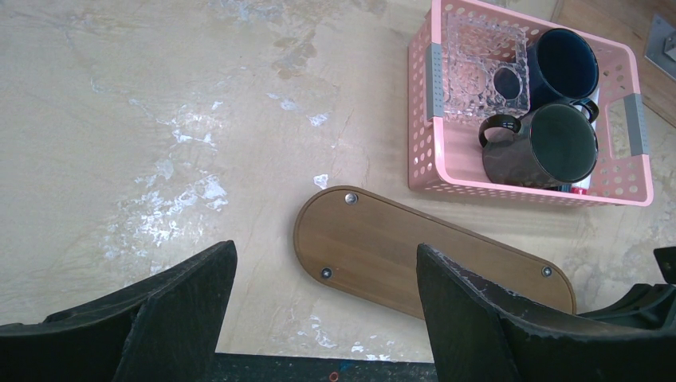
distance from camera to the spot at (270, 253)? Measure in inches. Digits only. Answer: 14
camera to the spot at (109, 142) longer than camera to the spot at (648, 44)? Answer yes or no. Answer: no
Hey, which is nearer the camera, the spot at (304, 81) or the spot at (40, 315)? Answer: spot at (40, 315)
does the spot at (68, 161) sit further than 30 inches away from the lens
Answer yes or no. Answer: no
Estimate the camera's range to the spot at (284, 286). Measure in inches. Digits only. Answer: 14
